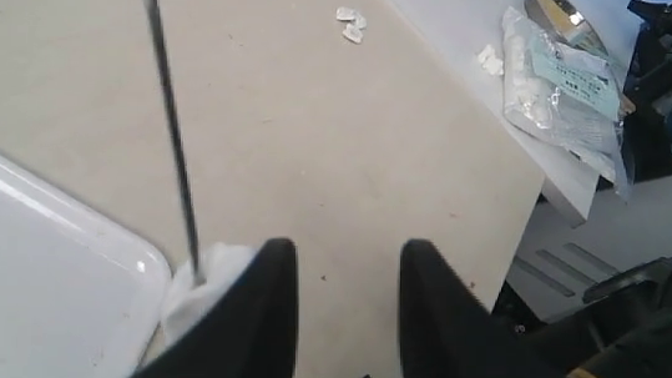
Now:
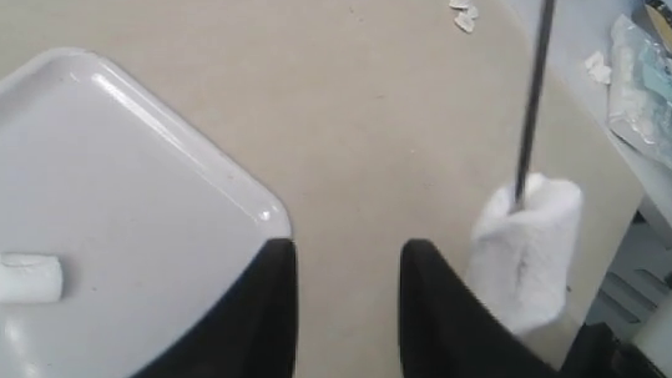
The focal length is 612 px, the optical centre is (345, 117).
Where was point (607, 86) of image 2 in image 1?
[501, 77]
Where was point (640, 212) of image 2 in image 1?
[543, 195]
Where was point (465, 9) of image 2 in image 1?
[353, 20]
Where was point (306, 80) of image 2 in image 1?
[183, 116]
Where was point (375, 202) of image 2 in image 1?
[266, 231]
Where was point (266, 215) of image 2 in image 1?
[142, 265]
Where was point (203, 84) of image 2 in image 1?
[66, 137]
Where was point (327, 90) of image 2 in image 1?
[207, 123]
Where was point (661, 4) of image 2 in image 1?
out of view
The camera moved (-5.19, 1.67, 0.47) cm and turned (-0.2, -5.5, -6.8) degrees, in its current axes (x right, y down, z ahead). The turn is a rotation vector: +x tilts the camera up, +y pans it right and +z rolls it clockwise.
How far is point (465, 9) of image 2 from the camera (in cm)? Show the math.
Same point in image 1: (353, 20)
Lens distortion: small
Without the rotation = (353, 20) rotated by (0.2, 5.5, 6.8) degrees = (424, 22)
Shift in x = 424 - 465 = -41 px
Pixels from centre = 424 - 345 = 79 px
Depth = (focal length × move right - pixels from centre × move ahead) / shift = (612 × (-5.19) - 79 × 0.47) / (-41) = (-3176.28 - 37.13) / (-41) = -3213.41 / (-41) = 78.4 cm
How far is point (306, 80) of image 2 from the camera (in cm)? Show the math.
Same point in image 1: (183, 116)
Lens distortion: small
Without the rotation = (183, 116) rotated by (0.2, 5.5, 6.8) degrees = (246, 99)
Shift in x = 246 - 306 = -60 px
Pixels from centre = 246 - 345 = -99 px
Depth = (focal length × move right - pixels from centre × move ahead) / shift = (612 × (-5.19) - (-99) × 0.47) / (-60) = (-3176.28 - (-46.53)) / (-60) = -3129.75 / (-60) = 52.2 cm
